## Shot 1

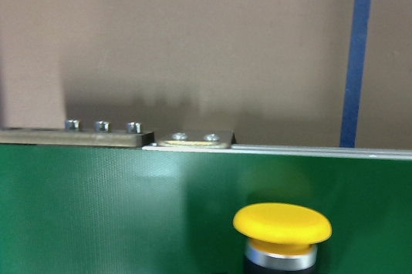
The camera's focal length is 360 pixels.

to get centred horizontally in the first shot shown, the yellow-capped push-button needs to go left.
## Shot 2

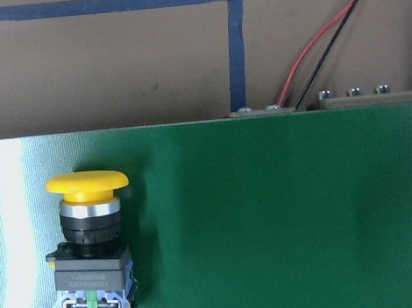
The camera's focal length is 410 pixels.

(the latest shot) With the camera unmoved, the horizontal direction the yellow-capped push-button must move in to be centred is right.
